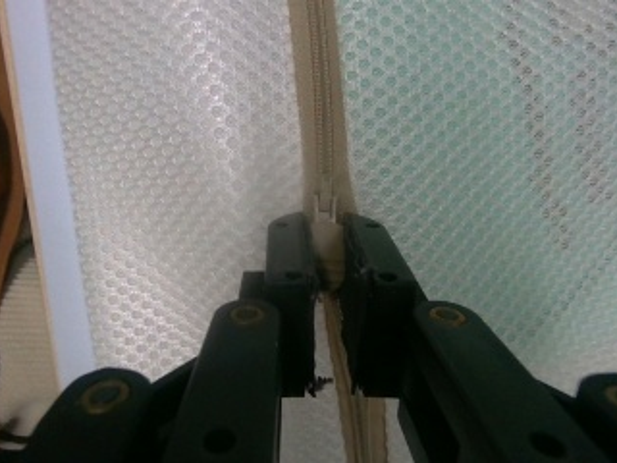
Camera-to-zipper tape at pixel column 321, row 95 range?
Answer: 11.4 cm.
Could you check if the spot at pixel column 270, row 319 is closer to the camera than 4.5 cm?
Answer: No.
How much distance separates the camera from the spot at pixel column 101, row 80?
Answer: 12.7 cm.
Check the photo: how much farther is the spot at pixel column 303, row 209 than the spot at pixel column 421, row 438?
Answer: 5.4 cm.
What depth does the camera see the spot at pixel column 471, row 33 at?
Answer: 13.5 cm.
